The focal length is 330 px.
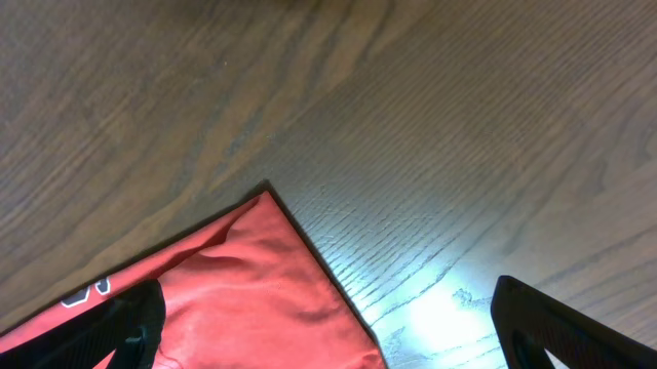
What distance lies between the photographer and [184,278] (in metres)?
0.259

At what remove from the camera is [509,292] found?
0.287 ft

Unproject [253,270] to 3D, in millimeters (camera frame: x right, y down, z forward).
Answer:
(-55, 66, 253)

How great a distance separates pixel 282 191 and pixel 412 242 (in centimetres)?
10.5

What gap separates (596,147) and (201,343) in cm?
33.6

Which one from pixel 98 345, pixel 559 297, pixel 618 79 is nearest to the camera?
pixel 98 345

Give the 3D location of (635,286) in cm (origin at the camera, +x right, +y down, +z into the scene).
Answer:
(24.0, 8.0, 25.5)

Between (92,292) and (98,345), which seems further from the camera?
(92,292)

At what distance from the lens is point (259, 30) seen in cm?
22.6

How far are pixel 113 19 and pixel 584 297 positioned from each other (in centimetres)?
40.6

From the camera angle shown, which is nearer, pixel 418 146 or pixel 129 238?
pixel 418 146

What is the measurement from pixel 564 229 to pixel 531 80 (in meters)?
0.114

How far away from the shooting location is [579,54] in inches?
8.77

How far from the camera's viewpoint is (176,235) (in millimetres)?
259

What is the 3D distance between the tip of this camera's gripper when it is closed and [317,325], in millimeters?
187

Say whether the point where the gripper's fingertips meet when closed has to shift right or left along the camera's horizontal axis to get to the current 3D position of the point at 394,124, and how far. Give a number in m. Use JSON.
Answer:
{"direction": "right", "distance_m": 0.049}

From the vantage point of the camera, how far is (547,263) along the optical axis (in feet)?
0.832

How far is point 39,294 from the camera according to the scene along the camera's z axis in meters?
0.274

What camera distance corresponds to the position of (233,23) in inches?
8.88

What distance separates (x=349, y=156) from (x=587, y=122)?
0.169 meters

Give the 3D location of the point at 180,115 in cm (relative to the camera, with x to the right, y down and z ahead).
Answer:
(-10.5, -4.9, 24.0)

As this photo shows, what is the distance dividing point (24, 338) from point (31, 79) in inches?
8.50

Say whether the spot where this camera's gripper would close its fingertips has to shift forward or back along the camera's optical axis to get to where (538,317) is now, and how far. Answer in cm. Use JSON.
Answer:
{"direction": "back", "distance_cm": 1.9}

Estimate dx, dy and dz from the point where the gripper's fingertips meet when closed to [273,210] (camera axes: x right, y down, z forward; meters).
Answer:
(-0.039, -0.014, 0.154)

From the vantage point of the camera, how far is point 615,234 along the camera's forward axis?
24.7cm

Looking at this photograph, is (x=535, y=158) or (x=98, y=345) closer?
(x=98, y=345)

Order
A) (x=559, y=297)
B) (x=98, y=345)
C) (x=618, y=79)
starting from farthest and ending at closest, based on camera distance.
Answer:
(x=559, y=297) > (x=618, y=79) > (x=98, y=345)
